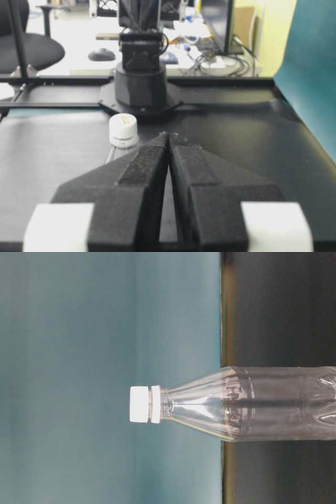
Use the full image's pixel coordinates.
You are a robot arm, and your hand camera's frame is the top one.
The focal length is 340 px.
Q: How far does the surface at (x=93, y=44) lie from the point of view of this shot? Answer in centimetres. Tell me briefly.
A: From where the picture was taken, the surface at (x=93, y=44) is about 142.8 cm away.
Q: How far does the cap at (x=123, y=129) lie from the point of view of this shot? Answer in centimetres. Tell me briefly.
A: From where the picture was taken, the cap at (x=123, y=129) is about 37.2 cm away.
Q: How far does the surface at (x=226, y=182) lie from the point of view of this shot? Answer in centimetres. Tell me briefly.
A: From where the picture was taken, the surface at (x=226, y=182) is about 9.1 cm away.
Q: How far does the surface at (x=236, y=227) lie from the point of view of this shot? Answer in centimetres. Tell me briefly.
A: From where the picture was taken, the surface at (x=236, y=227) is about 7.7 cm away.
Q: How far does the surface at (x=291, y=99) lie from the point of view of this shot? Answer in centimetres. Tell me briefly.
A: From where the picture was taken, the surface at (x=291, y=99) is about 90.3 cm away.
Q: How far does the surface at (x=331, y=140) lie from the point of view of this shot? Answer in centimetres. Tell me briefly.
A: From where the picture was taken, the surface at (x=331, y=140) is about 71.3 cm away.
